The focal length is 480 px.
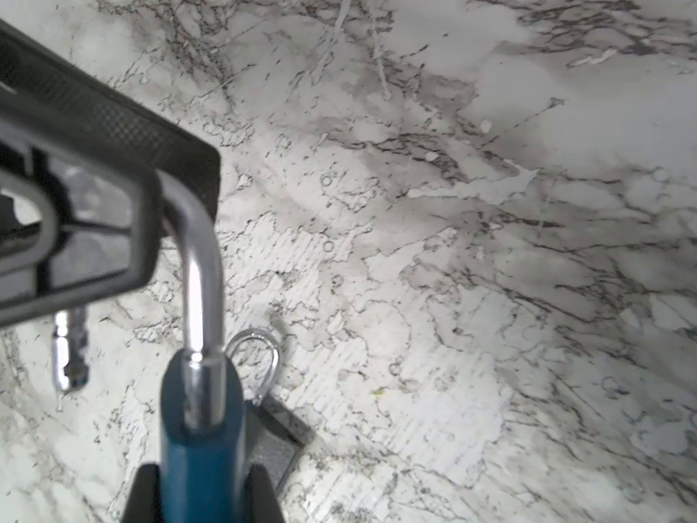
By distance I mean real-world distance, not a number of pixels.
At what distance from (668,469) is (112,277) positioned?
0.192 meters

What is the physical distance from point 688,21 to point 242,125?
0.609 ft

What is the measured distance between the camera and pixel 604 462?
197 millimetres

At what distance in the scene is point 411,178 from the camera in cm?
22.9

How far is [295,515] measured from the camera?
218mm

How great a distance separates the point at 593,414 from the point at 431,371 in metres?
0.052

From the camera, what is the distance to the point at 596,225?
0.208m

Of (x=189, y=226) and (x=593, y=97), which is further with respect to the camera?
(x=593, y=97)

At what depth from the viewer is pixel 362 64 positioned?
0.801 feet

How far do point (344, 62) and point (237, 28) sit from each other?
75 mm

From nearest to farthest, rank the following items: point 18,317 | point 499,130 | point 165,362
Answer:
point 18,317 < point 499,130 < point 165,362

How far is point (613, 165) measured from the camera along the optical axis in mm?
210

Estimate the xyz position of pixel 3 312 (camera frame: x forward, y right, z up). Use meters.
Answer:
(0.062, -0.052, -0.008)

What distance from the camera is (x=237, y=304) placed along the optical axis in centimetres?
24.1

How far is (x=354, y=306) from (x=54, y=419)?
194 millimetres

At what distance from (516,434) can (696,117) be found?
12.3 centimetres

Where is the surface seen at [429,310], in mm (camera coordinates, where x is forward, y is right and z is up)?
(218, 30, -18)

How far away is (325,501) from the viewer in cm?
21.6

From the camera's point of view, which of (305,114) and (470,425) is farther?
(305,114)

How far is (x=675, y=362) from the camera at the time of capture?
197 mm

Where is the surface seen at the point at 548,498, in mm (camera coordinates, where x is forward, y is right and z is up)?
(199, 64, -76)

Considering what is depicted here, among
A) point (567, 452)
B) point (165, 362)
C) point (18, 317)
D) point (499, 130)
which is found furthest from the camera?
point (165, 362)

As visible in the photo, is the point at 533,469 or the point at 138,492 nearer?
the point at 138,492
